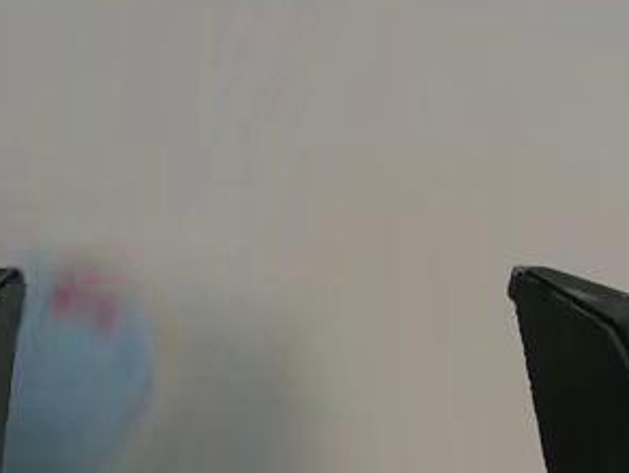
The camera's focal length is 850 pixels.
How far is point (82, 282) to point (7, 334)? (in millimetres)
92 millimetres
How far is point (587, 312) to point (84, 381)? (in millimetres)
125 millimetres
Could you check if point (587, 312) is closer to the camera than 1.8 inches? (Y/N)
N
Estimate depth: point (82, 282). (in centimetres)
21.0 centimetres
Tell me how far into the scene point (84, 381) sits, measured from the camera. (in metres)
0.195 metres
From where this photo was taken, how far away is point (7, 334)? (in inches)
4.7 inches
